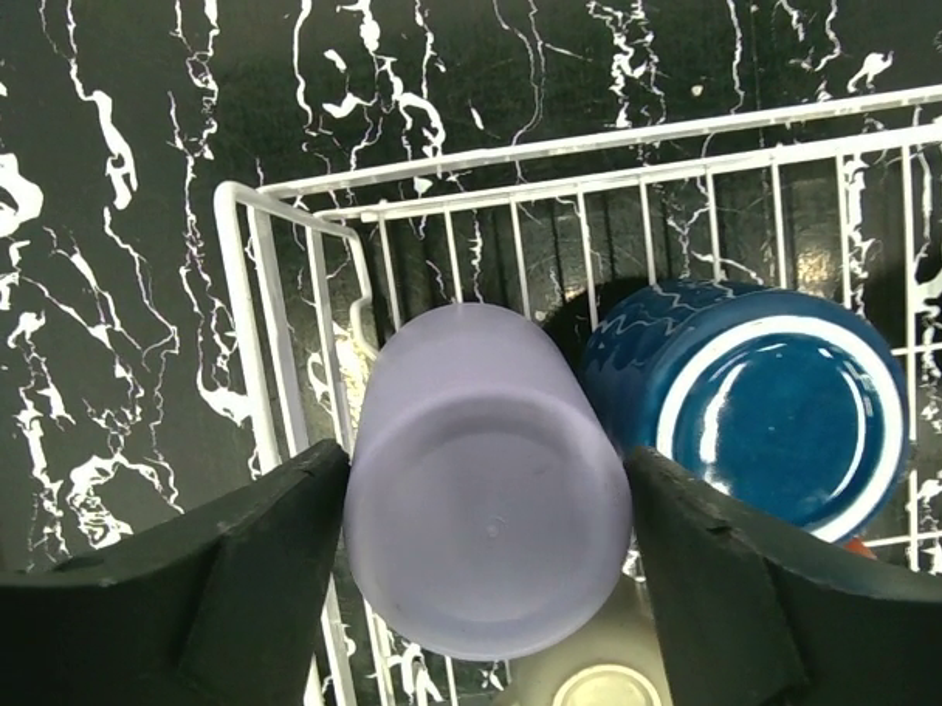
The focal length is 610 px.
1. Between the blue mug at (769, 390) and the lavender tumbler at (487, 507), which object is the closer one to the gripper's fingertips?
the lavender tumbler
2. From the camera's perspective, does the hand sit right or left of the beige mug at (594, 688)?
left
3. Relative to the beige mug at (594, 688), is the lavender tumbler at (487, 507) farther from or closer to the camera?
closer
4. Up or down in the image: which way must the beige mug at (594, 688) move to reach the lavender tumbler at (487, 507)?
up
